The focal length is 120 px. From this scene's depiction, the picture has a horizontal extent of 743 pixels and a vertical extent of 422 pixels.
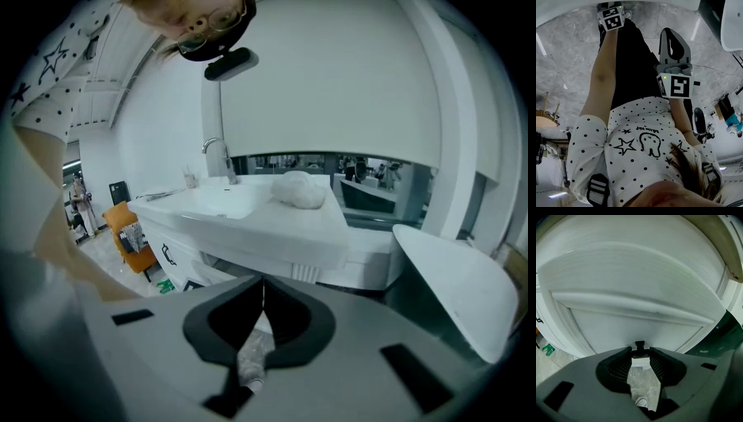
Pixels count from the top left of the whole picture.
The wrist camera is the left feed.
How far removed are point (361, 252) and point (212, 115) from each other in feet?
4.40

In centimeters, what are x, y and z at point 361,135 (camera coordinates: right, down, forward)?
(54.1, -43.4, 53.5)

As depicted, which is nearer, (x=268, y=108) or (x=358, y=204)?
(x=268, y=108)

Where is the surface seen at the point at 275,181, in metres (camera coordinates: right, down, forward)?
(0.032, -0.097, 0.388)

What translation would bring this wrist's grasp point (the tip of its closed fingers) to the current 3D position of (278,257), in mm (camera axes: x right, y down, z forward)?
(27, 15, 72)

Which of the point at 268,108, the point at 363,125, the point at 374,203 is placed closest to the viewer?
the point at 363,125

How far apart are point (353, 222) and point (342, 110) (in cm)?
77.8

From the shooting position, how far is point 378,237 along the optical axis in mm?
689

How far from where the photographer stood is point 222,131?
2.789ft

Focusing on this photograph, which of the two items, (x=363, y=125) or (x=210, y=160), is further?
(x=210, y=160)

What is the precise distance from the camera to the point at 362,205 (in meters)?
1.21

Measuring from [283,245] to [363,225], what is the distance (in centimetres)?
97.2

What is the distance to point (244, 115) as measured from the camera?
0.73 meters

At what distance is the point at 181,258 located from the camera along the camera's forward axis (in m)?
0.46

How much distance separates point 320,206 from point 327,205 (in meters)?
0.02

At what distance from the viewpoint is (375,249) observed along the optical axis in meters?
0.59

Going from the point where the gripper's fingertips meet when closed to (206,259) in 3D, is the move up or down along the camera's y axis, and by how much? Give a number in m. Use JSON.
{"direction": "down", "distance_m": 0.107}

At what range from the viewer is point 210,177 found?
2.616 feet

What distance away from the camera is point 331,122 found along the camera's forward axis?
1.873ft

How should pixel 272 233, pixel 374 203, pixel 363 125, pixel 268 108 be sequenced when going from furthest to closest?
1. pixel 374 203
2. pixel 268 108
3. pixel 363 125
4. pixel 272 233

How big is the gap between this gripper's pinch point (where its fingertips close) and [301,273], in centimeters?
15.7

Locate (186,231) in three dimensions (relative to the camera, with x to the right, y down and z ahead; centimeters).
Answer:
(-18.6, 4.5, 26.7)

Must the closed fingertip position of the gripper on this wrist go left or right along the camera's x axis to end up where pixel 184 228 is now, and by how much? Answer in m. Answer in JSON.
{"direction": "left", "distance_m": 0.186}

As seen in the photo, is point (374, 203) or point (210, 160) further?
point (374, 203)

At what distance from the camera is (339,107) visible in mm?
516

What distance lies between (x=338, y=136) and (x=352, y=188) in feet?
2.94

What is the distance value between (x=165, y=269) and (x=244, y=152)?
102.2cm
